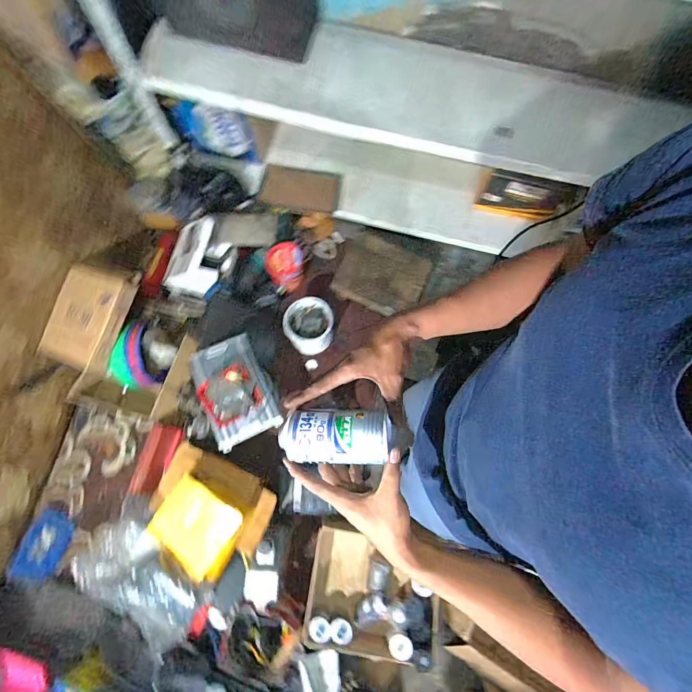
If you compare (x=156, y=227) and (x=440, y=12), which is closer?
(x=440, y=12)

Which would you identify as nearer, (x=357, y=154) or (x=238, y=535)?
(x=238, y=535)

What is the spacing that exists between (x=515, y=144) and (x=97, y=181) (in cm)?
148.4

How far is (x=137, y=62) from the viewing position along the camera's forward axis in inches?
42.63

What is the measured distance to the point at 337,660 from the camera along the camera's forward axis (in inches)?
45.74

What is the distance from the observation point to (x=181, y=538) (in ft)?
3.559

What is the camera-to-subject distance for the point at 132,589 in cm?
98.1

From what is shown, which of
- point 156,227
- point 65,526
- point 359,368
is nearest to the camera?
point 359,368

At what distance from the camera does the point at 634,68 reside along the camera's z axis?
103.9 centimetres

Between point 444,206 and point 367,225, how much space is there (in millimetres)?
333

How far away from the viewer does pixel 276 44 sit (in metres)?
1.300

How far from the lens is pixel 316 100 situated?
1.277 m

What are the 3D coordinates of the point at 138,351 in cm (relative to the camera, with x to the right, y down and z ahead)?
(-75.4, 2.0, 132.1)

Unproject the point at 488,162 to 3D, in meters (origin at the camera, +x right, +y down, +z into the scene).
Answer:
(0.464, -0.597, 1.179)

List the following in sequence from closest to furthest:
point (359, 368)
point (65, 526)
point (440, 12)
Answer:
point (359, 368), point (440, 12), point (65, 526)

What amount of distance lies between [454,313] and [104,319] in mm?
1215

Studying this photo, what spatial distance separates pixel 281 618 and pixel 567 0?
2017 millimetres

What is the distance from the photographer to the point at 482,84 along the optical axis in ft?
4.068

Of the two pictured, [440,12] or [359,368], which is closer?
[359,368]

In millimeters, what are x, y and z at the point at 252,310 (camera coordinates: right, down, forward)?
(-383, -146, 1484)

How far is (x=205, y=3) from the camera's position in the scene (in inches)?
45.12

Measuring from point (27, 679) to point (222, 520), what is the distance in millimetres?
662

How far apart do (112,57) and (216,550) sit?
1.514m
